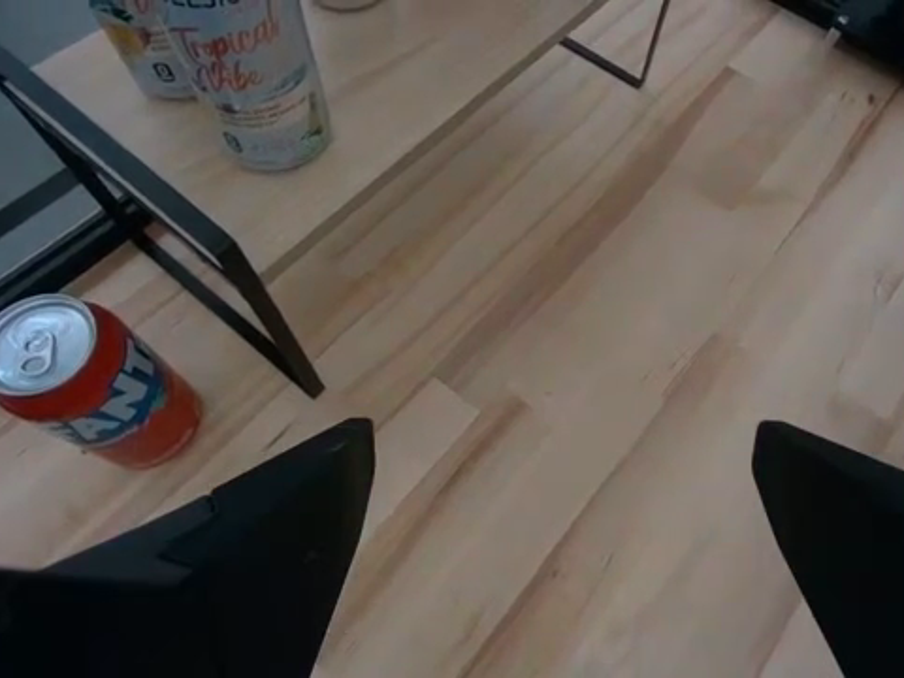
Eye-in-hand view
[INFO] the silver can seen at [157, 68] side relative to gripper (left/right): Left
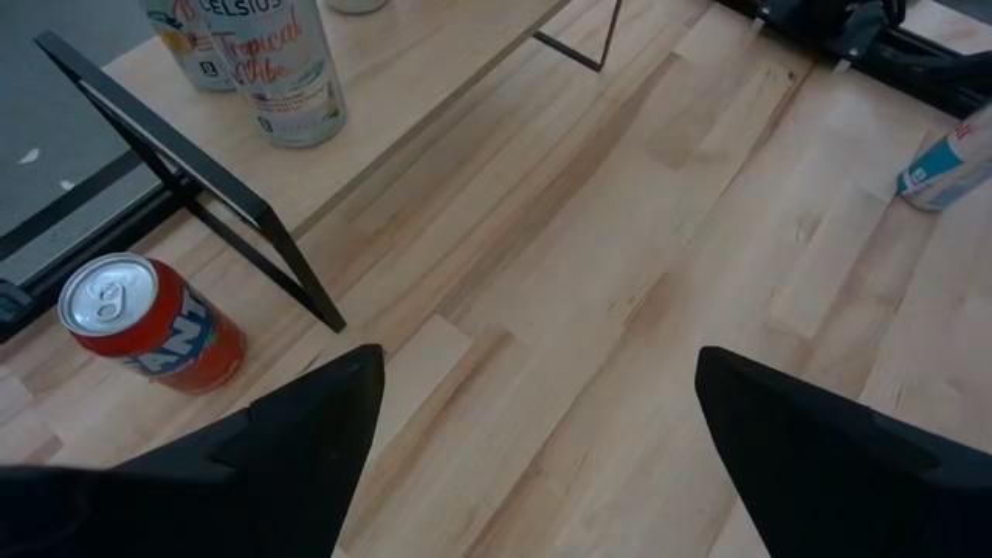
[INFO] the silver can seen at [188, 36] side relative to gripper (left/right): Left
